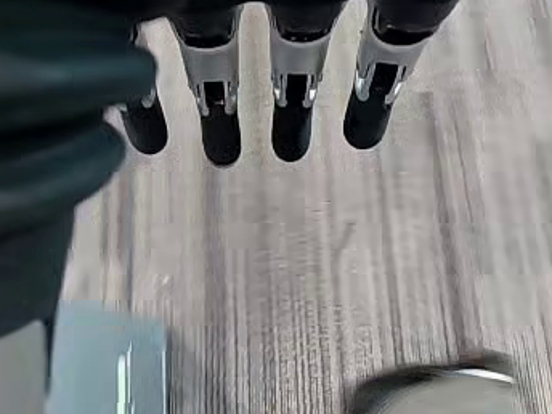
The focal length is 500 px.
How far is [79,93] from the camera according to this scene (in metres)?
0.055

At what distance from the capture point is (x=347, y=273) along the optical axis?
58.0 cm

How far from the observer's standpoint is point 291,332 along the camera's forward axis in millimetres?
566

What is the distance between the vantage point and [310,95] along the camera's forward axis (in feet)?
0.536

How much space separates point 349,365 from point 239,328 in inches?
5.16

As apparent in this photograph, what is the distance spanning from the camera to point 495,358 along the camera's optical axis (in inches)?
20.76

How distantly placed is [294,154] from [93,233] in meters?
0.518

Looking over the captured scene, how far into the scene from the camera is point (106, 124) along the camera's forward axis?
6.4cm

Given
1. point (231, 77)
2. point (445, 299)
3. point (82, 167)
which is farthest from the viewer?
point (445, 299)

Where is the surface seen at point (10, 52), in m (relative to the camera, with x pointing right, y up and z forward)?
(-0.025, 0.014, 0.049)

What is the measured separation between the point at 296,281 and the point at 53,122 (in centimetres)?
54.1

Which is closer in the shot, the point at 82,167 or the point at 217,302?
the point at 82,167

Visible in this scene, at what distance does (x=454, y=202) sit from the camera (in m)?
0.593

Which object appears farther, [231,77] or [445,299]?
[445,299]

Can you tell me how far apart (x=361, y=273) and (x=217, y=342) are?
7.32 inches

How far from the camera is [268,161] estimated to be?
0.641 meters

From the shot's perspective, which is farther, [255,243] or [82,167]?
[255,243]

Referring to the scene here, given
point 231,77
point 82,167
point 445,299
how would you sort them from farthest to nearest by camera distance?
point 445,299 > point 231,77 > point 82,167

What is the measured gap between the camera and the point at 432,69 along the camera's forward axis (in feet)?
2.153

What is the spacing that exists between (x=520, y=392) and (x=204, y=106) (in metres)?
0.489

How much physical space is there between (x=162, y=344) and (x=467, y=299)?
0.335 m

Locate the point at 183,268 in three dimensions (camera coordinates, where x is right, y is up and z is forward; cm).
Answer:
(-11.4, -7.6, 61.1)

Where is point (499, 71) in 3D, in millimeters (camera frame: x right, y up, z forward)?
(266, 159, 645)
